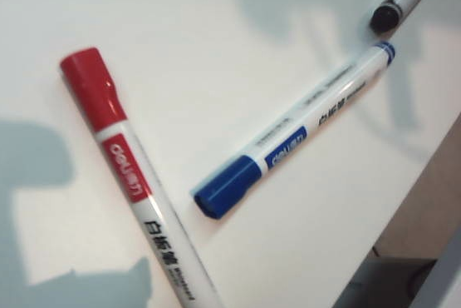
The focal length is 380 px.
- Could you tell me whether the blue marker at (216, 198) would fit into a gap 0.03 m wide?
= Yes
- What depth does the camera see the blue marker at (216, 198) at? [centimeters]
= 16.7
